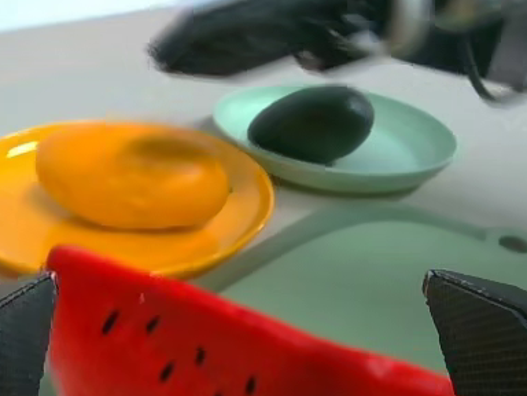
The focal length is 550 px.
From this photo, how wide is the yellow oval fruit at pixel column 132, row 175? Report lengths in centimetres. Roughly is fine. Something like 6 centimetres.
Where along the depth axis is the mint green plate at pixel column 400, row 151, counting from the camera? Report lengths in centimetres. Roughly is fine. Depth: 43 centimetres.
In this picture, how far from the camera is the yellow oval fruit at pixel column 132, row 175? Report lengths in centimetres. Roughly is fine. That's 29 centimetres.
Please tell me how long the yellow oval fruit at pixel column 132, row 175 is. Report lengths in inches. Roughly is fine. That's around 4 inches.
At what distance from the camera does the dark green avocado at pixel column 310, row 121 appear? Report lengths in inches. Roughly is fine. 15 inches.
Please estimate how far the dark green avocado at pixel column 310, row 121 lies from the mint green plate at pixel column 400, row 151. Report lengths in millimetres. 92 millimetres or so.
